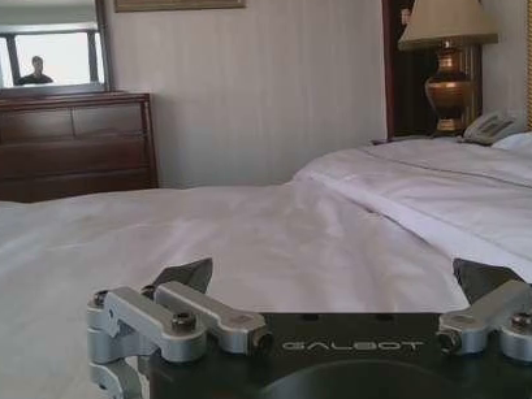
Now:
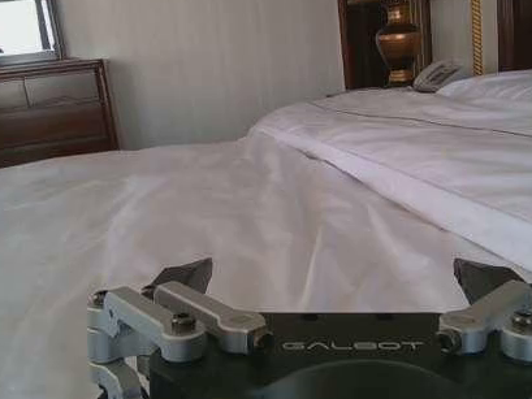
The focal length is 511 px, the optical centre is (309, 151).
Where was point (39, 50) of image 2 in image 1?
[88, 81]
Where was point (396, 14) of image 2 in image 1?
[447, 62]
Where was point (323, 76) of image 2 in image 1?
[366, 121]
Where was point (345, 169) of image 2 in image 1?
[409, 227]
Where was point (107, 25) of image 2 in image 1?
[155, 60]
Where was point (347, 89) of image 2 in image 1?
[391, 135]
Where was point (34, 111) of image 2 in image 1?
[79, 141]
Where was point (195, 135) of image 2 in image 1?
[233, 173]
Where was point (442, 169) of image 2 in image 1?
out of view
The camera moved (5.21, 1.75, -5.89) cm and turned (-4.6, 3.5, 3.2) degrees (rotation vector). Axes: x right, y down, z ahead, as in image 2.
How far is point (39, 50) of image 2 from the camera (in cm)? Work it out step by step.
Match in image 1: (88, 81)
Lens distortion: small
With the camera's turn undone = (88, 81) rotated by (4.6, -3.5, -3.2) degrees = (42, 50)
Disparity in x = 42 - 39 = 3 px, too small to triangulate
Depth ~ 299.9 cm
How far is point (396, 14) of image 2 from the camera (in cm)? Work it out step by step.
Match in image 1: (447, 62)
Lens distortion: small
With the camera's turn undone = (447, 62) rotated by (4.6, -3.5, -3.2) degrees = (410, 14)
Disparity in x = 410 - 396 = 14 px
Pixels from centre = 410 - 309 = 101 px
Depth = (focal length * move right - pixels from centre * move ahead) / disparity = (511 * 5.21 - 101 * (-5.89)) / 14 = (2662.31 - (-594.89)) / 14 = 3257.2 / 14 = 232.7 cm
